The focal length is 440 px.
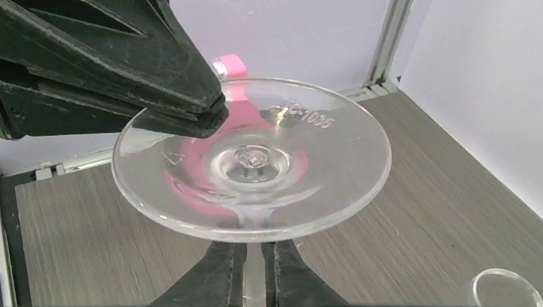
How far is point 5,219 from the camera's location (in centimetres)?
57.5

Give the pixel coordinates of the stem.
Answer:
[254,281]

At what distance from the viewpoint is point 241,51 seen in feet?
2.444

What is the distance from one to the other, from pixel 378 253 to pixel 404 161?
20.1cm

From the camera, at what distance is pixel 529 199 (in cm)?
68.5

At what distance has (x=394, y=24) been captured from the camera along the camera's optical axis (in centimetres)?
84.6

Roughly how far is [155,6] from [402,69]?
0.796 metres

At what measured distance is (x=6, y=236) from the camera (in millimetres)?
556

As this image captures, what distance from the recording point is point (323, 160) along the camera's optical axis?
0.352 ft

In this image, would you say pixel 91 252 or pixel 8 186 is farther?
pixel 8 186

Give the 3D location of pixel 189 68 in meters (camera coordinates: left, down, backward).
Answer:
(0.024, -0.025, -0.132)

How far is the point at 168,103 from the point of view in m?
0.124

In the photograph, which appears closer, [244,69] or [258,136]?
[258,136]

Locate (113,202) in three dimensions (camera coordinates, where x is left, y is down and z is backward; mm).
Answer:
(223, 70, -606)

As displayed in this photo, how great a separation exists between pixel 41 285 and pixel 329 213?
52.7cm

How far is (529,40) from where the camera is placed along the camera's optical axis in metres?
0.639

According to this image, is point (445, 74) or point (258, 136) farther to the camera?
point (445, 74)

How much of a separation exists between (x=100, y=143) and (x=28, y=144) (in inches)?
4.09
